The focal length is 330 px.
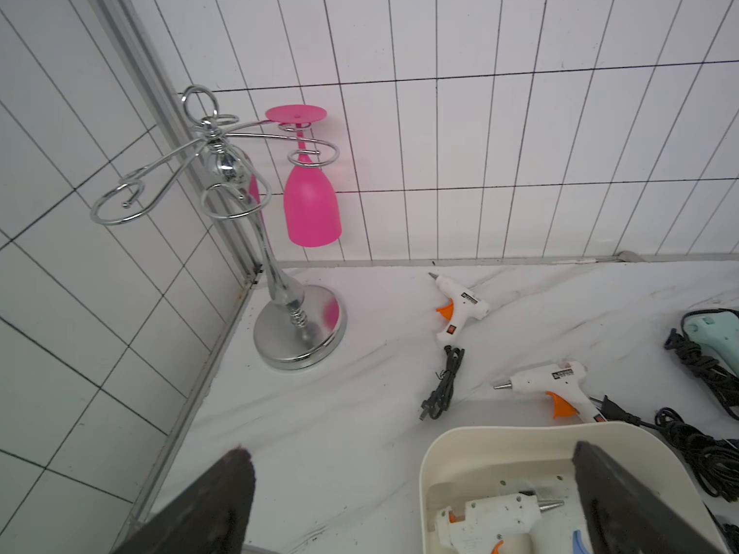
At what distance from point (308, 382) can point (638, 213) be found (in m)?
0.598

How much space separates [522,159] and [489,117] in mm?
82

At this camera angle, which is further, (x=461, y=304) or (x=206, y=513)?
(x=461, y=304)

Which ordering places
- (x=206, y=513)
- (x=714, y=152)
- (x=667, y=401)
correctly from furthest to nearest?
(x=714, y=152)
(x=667, y=401)
(x=206, y=513)

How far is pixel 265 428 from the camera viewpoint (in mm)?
452

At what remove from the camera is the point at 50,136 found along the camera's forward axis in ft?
1.203

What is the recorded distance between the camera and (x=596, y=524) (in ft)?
0.250

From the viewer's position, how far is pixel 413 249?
608 millimetres

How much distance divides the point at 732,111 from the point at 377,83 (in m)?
0.490

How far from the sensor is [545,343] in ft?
1.534

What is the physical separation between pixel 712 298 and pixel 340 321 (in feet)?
1.973

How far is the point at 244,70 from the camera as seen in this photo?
457 millimetres

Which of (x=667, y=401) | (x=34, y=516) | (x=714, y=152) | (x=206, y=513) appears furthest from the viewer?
(x=714, y=152)

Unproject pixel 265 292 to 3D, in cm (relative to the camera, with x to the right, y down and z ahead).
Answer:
(-18.1, 2.5, 61.0)

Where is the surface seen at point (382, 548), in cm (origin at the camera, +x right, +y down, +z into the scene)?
(1.5, 26.7, 34.7)

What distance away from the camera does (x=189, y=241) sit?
0.538 m

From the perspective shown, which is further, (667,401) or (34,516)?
(667,401)

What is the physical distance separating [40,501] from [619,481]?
19.42 inches

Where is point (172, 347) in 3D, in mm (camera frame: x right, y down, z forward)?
(-279, 94, 503)

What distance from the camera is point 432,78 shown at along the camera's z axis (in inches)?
16.95

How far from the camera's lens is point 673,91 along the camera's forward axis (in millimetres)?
392

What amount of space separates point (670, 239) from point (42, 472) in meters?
0.911

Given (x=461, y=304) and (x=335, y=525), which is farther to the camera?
(x=461, y=304)
